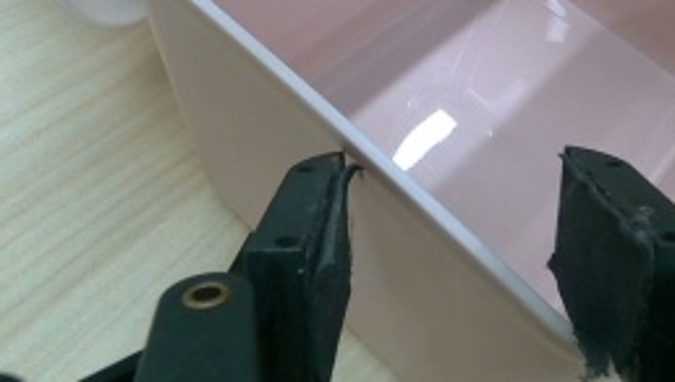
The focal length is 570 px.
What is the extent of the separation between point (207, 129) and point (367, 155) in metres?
0.10

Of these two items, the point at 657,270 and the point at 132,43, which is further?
the point at 132,43

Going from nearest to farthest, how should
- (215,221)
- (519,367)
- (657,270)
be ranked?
(657,270) < (519,367) < (215,221)

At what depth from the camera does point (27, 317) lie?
0.21 metres

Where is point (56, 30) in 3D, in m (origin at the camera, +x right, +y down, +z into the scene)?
(-0.121, -0.070, 0.259)

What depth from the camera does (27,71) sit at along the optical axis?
248 mm

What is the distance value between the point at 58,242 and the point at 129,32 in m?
0.10

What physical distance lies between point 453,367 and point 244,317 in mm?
92

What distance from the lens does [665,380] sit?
0.232ft

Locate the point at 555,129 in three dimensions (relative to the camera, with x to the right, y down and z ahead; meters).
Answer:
(0.102, -0.028, 0.253)

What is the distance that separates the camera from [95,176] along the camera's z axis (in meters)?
0.23

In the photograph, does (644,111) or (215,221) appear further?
(644,111)

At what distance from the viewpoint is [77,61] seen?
0.827ft

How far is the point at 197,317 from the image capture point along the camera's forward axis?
65 millimetres

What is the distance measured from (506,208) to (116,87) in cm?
17.1

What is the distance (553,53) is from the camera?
27.3cm

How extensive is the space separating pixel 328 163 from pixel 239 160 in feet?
0.28

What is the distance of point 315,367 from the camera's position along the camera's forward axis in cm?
7.4

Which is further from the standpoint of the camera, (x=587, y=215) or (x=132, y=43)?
(x=132, y=43)

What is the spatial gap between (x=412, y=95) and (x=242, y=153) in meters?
0.11

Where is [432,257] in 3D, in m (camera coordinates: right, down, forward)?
(0.017, 0.011, 0.097)

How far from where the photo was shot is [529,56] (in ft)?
0.89

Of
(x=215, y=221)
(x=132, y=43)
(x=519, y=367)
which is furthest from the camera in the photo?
(x=132, y=43)
